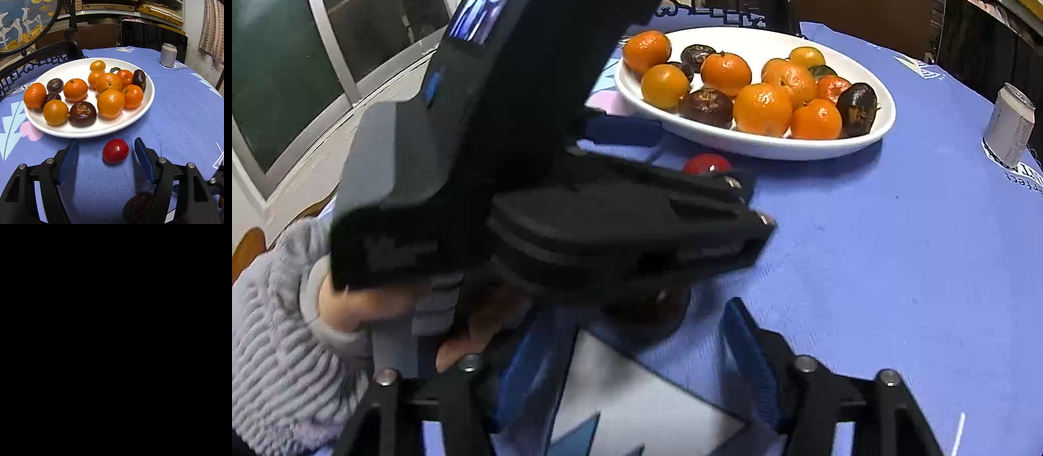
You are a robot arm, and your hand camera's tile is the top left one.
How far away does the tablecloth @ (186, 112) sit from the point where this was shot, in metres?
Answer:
About 0.185 metres.
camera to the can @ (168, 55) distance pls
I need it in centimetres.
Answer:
Looks like 31.5 centimetres.
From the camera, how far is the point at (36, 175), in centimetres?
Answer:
Roughly 5.6 centimetres from the viewpoint.
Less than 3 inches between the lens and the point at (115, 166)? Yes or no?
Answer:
no
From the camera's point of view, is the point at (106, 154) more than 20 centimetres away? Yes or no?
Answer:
no
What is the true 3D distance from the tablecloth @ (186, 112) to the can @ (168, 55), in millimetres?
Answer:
About 254 millimetres, straight-line.
